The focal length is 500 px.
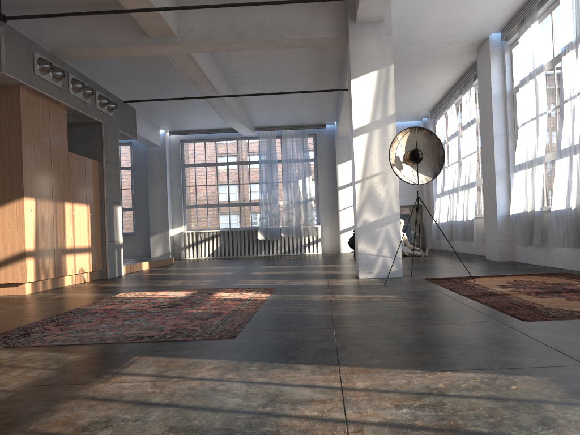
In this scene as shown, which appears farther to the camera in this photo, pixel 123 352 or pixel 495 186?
pixel 495 186

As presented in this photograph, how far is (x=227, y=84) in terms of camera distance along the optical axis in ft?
35.9

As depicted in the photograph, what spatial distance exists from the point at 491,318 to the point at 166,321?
2.40 m

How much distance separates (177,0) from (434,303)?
555 cm

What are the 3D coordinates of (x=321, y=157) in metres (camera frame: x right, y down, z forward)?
(0.31, -2.22, 15.72)

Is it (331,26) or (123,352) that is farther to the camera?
(331,26)

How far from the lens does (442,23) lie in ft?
26.8

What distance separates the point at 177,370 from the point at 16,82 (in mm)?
5622

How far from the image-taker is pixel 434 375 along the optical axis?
2.18 meters

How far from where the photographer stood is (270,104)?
12.8m

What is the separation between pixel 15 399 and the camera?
2098mm

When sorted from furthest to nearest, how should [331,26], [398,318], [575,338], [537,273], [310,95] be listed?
[310,95]
[331,26]
[537,273]
[398,318]
[575,338]

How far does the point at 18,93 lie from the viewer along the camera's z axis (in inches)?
255

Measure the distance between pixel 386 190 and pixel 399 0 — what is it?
2.86 metres

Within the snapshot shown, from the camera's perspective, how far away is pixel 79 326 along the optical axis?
3.79 m

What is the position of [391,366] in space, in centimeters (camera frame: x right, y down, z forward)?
(38, 65, 236)

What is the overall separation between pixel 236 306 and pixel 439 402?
2947mm

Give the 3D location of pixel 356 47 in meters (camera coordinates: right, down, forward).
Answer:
(0.61, -2.45, 6.80)

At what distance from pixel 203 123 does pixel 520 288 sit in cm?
1159

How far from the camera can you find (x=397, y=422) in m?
1.67

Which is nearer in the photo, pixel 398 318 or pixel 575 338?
pixel 575 338

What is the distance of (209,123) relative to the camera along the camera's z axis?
1462 centimetres

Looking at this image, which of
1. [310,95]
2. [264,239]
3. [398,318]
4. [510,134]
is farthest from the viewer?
[264,239]
